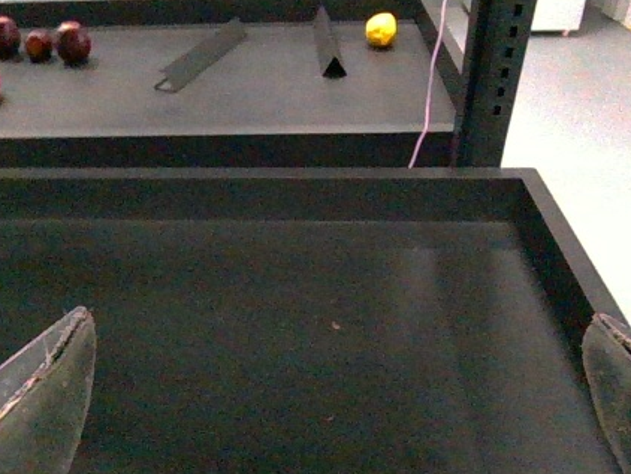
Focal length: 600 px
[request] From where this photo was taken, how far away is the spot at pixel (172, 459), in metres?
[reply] 0.531
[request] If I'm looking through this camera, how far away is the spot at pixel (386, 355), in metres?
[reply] 0.633
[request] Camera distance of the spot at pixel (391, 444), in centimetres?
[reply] 54.9
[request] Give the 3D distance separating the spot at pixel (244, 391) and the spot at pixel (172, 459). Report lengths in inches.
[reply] 3.7
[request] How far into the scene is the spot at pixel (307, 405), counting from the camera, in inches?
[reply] 22.9
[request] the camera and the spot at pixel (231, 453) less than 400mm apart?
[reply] no
